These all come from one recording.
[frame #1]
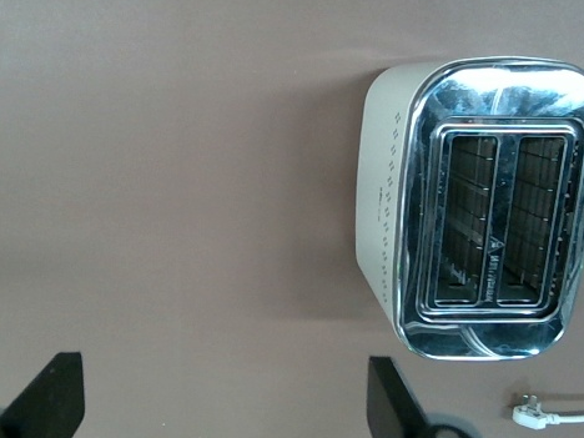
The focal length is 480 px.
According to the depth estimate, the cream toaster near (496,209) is 38.5 cm from the camera.
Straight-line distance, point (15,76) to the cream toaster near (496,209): 48.8 cm.
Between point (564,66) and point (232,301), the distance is 41.1 cm.
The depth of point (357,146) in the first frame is 54.3 cm.
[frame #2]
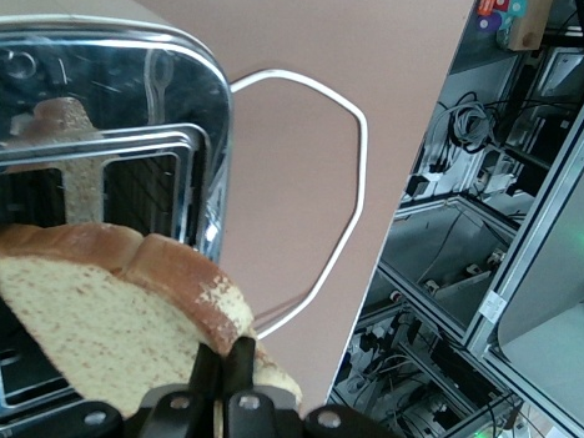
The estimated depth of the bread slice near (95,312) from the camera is 18.0 cm.
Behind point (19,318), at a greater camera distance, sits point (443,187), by 190.5 cm.
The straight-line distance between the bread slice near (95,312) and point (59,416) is 7.3 cm.
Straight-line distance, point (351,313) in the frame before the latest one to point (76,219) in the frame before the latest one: 34.4 cm.
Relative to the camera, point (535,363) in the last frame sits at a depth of 145.6 cm.
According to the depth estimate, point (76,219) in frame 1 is 53.9 cm from the camera.
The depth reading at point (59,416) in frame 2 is 11.0 cm.
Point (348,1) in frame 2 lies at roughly 46.4 cm from the camera.
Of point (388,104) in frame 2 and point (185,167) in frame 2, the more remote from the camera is point (388,104) in frame 2.
